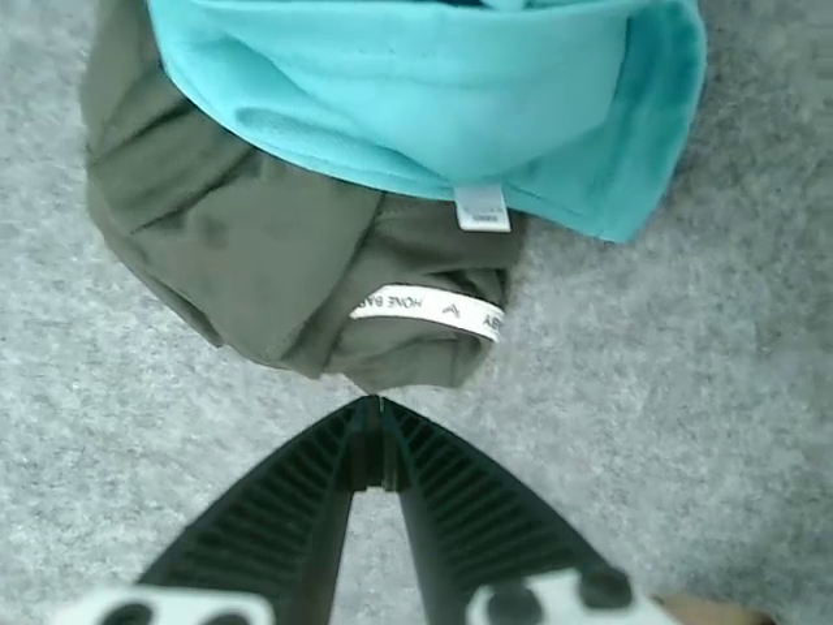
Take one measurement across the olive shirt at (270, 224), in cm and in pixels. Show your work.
True span ≈ 13.7 cm
Edge pixels: (85, 119), (489, 349)
Span in pixels = sqrt((489 - 85)^2 + (349 - 119)^2) = 465 px
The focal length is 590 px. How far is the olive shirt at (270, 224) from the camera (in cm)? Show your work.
Distance = focal length * true span / span in pixels = 590 * 13.7 / 465 = 17.4 cm
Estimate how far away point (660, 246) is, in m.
0.191
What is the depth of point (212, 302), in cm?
16.9
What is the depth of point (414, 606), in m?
0.238
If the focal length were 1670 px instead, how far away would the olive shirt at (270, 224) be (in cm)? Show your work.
Distance = focal length * true span / span in pixels = 1670 * 13.7 / 465 = 49.2 cm
